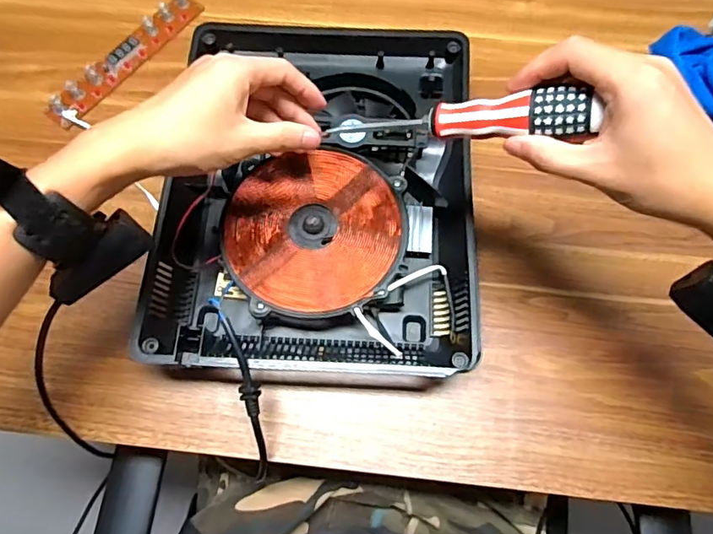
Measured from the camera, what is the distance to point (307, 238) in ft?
1.492

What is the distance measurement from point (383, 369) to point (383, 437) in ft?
0.235

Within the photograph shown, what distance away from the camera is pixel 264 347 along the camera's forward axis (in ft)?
1.483

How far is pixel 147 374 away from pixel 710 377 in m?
0.493

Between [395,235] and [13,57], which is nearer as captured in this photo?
[395,235]

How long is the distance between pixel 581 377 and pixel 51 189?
0.431m

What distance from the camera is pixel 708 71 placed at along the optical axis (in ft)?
1.574

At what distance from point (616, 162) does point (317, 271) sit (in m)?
0.238

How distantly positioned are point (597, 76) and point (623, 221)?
26.6 cm

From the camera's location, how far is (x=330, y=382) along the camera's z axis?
1.531 ft

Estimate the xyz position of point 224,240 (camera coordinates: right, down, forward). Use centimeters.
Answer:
(-11.3, -2.2, 45.6)

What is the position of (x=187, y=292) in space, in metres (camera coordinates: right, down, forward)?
(-0.152, 0.023, 0.478)

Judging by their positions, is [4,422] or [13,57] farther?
[13,57]

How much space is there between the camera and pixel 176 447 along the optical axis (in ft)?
1.468

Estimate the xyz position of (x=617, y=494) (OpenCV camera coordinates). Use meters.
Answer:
(0.212, 0.185, 0.434)

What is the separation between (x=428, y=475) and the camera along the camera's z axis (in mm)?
441

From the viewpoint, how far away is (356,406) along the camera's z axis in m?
0.453

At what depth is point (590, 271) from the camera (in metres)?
0.494

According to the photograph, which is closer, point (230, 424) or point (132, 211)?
point (230, 424)

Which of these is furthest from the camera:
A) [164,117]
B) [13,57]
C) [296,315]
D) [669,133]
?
[13,57]

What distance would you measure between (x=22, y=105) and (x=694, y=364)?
0.717 m

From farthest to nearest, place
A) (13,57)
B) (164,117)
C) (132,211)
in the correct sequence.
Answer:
(13,57)
(132,211)
(164,117)

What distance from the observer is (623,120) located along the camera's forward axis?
29.6cm
